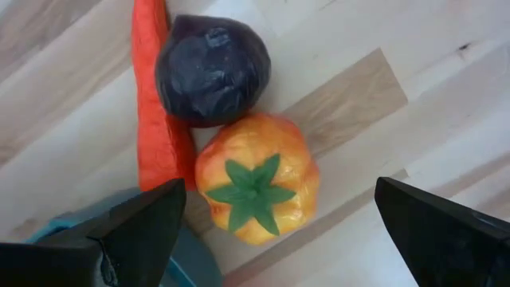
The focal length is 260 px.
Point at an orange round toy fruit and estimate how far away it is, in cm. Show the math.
Pixel: (257, 175)
Edge pixels: (232, 125), (283, 233)
Size in the image = √((283 - 232)² + (233 - 125)²) = 119 px
True size ≈ 6.6 cm
Distance = focal length · true size / size in the image = 260 · 6.6 / 119 = 14.4 cm
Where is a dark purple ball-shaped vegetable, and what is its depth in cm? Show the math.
Pixel: (213, 64)
Edge pixels: (189, 123), (234, 21)
Size in the image = √((234 - 189)² + (123 - 21)²) = 111 px
True size ≈ 5.8 cm
Distance = focal length · true size / size in the image = 260 · 5.8 / 111 = 13.6 cm
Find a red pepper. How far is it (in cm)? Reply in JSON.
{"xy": [167, 155], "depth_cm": 16.6}
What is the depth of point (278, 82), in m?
0.186
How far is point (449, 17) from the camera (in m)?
0.174
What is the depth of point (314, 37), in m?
0.177
